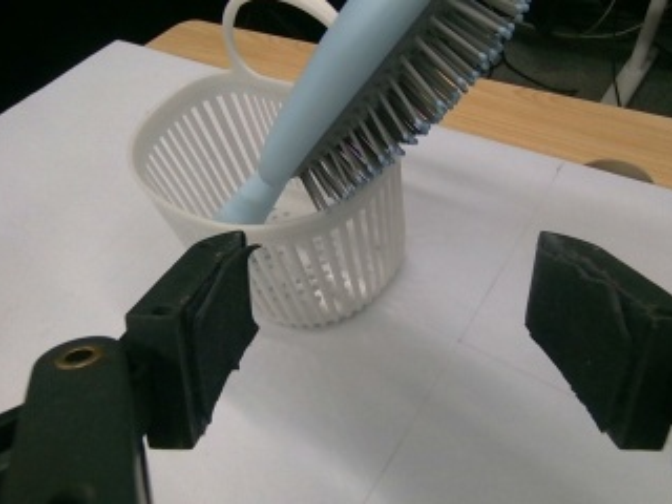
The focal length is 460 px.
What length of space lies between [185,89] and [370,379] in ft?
0.612

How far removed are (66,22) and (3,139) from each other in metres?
0.573

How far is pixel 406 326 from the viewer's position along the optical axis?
24.0 cm

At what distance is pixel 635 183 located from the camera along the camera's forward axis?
0.891 ft

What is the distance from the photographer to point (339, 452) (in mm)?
207

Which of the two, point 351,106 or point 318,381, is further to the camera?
point 318,381

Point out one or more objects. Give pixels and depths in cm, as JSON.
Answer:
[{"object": "brush", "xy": [372, 95], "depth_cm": 13.2}]

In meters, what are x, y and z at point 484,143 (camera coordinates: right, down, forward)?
(0.105, -0.076, 0.318)

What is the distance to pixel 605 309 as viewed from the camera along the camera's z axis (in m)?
0.077

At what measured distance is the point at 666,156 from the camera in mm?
306

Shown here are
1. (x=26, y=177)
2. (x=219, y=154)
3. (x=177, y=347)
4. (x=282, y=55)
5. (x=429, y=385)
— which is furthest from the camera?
(x=282, y=55)

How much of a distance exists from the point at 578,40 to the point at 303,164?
1774mm

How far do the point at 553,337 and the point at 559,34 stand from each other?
1.838 metres

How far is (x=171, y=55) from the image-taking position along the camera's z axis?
1.621ft

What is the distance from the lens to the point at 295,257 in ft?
0.624

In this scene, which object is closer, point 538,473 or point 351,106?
point 351,106

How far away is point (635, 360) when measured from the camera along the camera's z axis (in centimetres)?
7.1

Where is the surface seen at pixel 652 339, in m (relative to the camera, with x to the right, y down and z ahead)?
(0.049, 0.013, 0.068)
